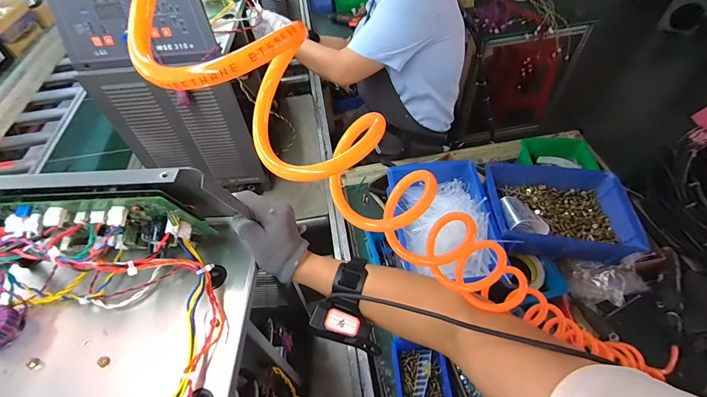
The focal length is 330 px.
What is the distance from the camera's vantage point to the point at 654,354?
68.4 centimetres

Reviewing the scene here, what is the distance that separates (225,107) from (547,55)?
6.203ft

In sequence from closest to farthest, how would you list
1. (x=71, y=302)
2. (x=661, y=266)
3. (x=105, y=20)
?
(x=71, y=302)
(x=105, y=20)
(x=661, y=266)

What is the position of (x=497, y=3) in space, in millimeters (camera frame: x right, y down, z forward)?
(739, -1000, 1695)

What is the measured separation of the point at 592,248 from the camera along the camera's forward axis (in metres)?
0.685

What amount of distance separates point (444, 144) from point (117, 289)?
0.934m

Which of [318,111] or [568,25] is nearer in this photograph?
[318,111]

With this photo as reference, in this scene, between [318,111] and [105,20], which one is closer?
[105,20]

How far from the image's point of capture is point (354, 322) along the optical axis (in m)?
0.377

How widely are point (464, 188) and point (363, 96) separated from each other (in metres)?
0.414

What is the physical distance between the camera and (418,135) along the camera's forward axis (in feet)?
3.267

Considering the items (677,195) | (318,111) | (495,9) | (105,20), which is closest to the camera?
(105,20)

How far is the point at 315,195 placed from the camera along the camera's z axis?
3.323ft

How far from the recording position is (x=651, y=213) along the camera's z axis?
0.843m

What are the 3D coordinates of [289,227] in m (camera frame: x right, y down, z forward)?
(-0.076, 0.035, 0.392)

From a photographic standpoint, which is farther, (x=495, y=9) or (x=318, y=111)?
(x=495, y=9)

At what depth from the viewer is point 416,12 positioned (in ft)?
2.556

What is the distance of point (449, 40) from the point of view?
2.857ft

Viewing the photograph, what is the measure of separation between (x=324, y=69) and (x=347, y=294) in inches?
25.31

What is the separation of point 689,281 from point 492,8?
1.483m

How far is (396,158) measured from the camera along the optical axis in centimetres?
104.7

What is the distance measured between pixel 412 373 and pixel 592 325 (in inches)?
15.50

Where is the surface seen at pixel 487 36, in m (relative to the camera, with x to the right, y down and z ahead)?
(0.692, -0.834, 1.708)
